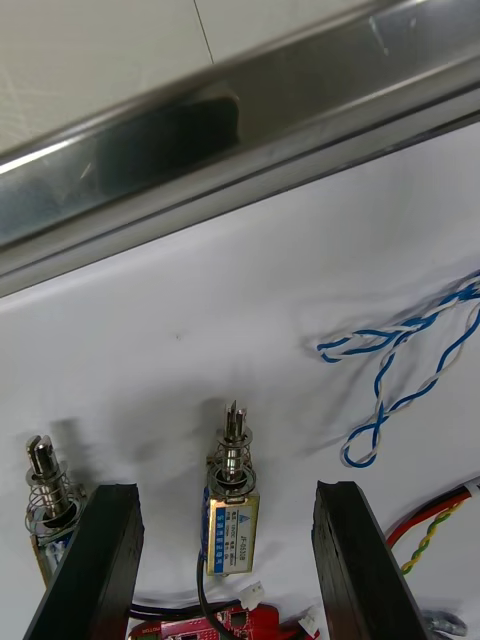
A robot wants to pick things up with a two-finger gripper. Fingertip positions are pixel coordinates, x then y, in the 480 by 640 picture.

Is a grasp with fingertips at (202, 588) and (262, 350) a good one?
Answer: Yes

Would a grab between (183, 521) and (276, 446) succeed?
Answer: No

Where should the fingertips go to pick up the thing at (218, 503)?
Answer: [[165, 490], [290, 479]]

